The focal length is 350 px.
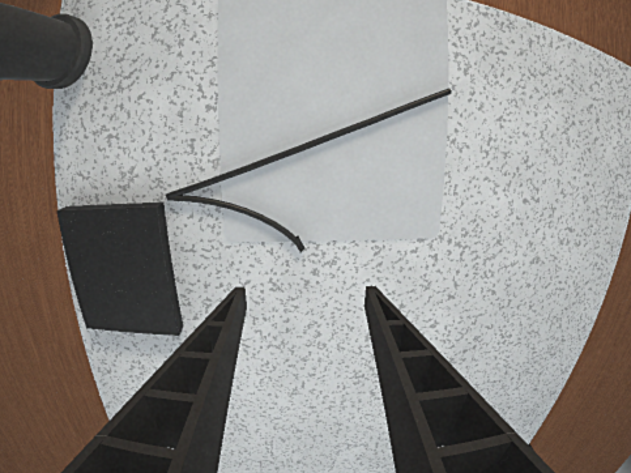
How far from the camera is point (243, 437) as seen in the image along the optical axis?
504mm

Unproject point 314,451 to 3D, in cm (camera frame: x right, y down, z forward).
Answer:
(0.0, 36.7, 52.5)

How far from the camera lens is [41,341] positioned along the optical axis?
4.765 feet

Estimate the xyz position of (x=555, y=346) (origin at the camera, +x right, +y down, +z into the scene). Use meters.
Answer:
(0.415, 0.195, 0.492)

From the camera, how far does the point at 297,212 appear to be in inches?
15.03

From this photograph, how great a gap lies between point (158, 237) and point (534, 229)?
46.9 centimetres

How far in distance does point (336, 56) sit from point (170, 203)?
0.786 ft

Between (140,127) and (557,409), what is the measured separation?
2.842 meters

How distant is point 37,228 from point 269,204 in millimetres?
1487

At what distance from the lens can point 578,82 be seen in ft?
1.139

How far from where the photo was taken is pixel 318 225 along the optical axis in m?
0.388

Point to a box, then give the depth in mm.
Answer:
(122,267), 368 mm

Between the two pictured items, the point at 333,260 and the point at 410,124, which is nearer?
the point at 410,124

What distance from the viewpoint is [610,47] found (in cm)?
112.1

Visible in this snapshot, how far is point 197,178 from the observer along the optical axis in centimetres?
36.3

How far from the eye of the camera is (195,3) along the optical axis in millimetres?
298
